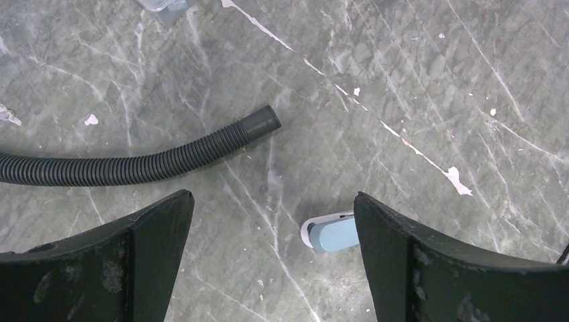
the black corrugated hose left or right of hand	left
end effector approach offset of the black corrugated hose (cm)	6.5
